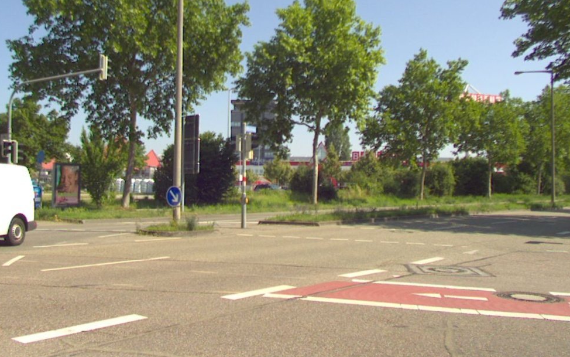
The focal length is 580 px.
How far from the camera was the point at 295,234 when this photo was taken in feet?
66.5

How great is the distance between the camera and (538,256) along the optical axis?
16212 mm

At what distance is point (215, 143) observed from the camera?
136 ft

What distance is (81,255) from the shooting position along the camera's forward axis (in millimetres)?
13037

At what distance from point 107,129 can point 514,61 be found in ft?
64.1

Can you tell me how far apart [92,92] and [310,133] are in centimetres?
1729

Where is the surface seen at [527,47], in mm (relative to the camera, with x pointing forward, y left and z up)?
(26881, -10414, 5557)

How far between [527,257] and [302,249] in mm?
5638

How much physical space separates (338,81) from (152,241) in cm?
2474

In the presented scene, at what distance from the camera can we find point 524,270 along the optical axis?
1307 cm

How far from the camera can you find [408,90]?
161 ft

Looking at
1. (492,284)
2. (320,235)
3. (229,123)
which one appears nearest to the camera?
(492,284)

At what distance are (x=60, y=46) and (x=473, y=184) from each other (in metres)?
61.2

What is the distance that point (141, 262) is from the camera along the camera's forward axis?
12.0 meters

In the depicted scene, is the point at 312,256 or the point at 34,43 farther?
the point at 34,43

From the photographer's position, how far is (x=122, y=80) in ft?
83.3

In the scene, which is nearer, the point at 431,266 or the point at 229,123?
the point at 431,266

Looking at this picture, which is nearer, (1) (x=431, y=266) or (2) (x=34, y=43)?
(1) (x=431, y=266)

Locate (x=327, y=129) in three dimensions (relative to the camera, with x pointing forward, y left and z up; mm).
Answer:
(38056, -2635, 3049)

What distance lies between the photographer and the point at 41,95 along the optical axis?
963 inches

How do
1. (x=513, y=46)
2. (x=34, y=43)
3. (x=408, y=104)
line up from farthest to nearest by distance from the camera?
(x=408, y=104) → (x=513, y=46) → (x=34, y=43)

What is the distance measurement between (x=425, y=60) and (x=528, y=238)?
2894 centimetres

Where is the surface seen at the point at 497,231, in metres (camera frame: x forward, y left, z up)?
(24.85, -8.40, -2.03)
